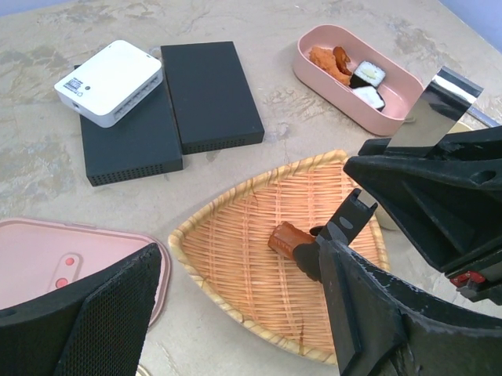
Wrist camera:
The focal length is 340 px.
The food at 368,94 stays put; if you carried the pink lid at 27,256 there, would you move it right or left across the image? Right
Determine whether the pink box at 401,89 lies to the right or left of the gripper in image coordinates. Right
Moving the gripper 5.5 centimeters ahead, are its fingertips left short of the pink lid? Yes
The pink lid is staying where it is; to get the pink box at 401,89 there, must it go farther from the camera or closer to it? Closer
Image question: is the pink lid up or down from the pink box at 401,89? Down
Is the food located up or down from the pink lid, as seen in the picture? Up
